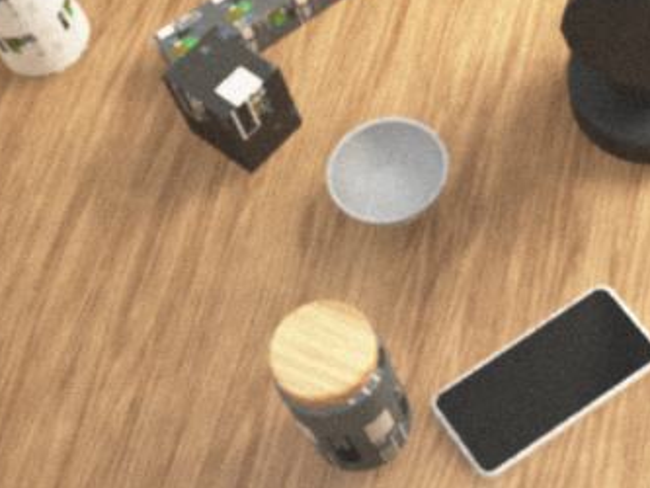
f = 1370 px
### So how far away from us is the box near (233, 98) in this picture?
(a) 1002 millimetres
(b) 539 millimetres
a

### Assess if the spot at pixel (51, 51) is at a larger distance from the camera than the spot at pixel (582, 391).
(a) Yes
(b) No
a

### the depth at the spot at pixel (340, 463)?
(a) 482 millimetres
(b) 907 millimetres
b

